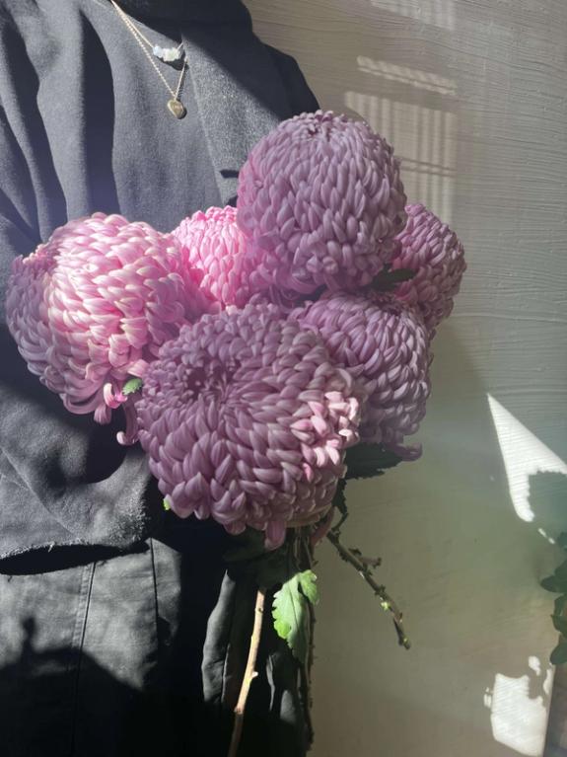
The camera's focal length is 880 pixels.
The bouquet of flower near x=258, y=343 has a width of 30 cm.
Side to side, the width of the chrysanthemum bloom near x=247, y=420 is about 15 cm.
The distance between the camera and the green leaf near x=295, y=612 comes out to 69 cm.
